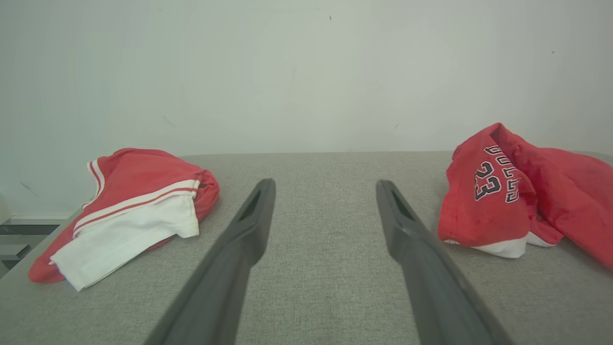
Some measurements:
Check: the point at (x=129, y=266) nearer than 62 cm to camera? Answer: Yes
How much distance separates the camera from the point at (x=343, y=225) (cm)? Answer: 28.8 cm
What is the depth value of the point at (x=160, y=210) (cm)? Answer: 26.5 cm
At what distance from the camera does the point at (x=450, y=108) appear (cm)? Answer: 63.3 cm
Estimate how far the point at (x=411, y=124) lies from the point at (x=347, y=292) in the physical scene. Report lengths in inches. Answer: 21.4 in
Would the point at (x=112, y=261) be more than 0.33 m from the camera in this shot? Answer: No
